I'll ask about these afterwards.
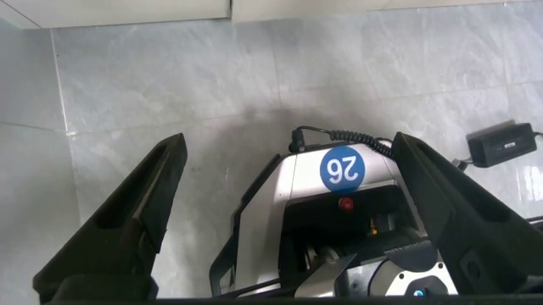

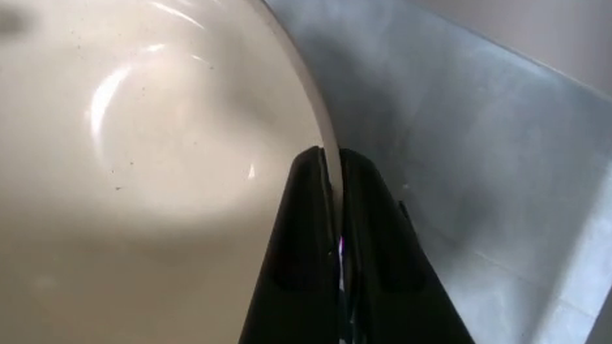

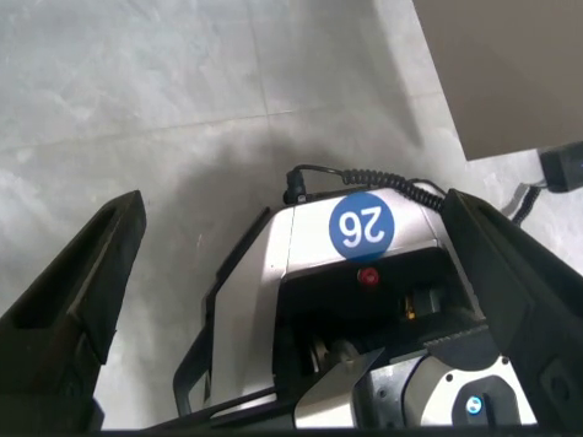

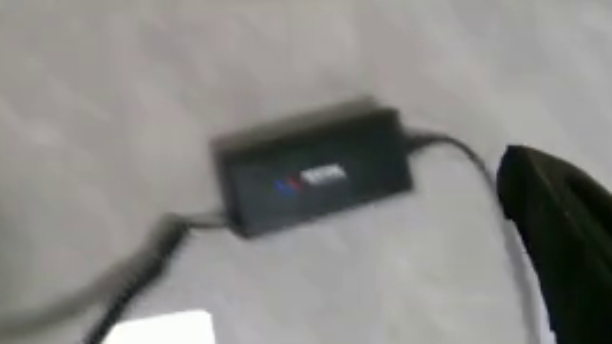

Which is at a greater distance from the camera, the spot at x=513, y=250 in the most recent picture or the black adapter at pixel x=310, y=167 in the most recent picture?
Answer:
The spot at x=513, y=250 in the most recent picture
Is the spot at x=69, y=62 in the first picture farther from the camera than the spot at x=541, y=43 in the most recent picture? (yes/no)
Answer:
No
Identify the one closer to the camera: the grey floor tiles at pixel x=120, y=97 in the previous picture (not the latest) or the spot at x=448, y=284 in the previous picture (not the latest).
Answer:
The spot at x=448, y=284 in the previous picture (not the latest)
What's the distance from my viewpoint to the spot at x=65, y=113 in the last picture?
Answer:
Around 798mm
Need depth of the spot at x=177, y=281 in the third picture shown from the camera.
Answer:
Around 760mm
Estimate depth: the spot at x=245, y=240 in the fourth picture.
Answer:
Around 874mm
